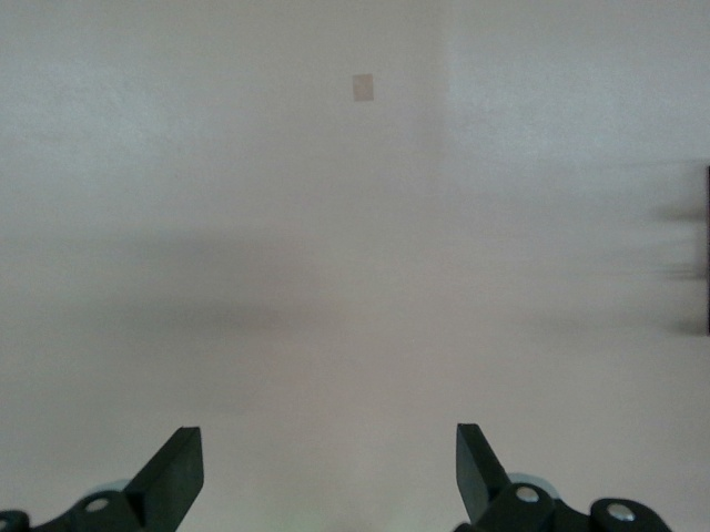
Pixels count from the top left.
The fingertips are 39.3 centimeters off the work surface.
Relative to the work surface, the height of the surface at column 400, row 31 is 0.0 centimeters.
